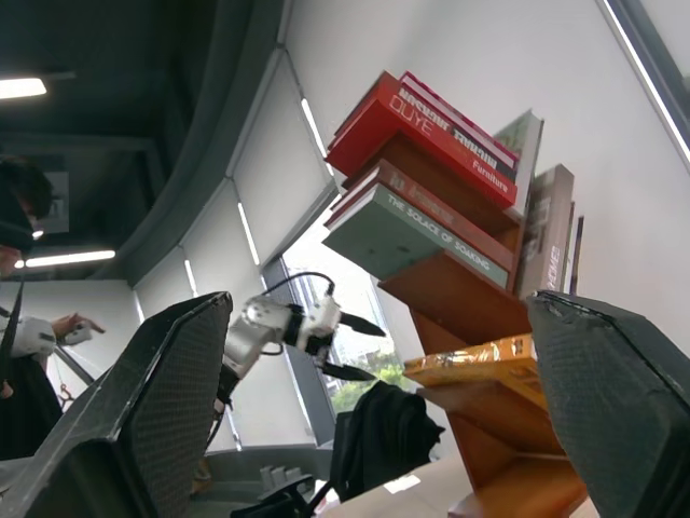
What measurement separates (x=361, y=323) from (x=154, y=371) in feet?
2.04

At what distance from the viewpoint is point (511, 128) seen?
69.7 centimetres

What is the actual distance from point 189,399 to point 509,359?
1.138 feet

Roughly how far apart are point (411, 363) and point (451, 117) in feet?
1.08

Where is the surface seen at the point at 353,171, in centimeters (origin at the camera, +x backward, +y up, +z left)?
(-59.5, 12.1, -1.9)

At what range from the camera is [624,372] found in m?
0.07

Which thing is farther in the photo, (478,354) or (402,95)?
(402,95)

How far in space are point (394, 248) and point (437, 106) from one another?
0.20 m

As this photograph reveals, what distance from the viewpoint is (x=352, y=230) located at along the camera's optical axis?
21.08 inches

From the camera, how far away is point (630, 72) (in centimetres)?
83.7

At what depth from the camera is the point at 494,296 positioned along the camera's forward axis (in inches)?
20.66

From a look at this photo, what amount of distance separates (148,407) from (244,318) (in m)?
0.56

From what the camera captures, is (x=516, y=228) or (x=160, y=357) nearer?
(x=160, y=357)

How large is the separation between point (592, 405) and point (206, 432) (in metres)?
0.07

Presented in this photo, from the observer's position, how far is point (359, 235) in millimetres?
540

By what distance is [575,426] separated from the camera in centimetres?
8.2

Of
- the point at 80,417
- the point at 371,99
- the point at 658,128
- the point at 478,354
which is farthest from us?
the point at 658,128

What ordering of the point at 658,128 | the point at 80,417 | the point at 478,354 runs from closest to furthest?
the point at 80,417
the point at 478,354
the point at 658,128

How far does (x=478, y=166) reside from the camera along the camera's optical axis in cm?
55.8

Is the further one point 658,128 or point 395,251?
point 658,128

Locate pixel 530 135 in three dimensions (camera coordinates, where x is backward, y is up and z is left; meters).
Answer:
(-0.652, 0.188, -0.294)

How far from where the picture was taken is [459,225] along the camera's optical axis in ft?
1.74

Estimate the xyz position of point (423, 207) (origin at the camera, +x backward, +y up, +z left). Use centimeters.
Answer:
(-50.9, 6.0, -10.0)
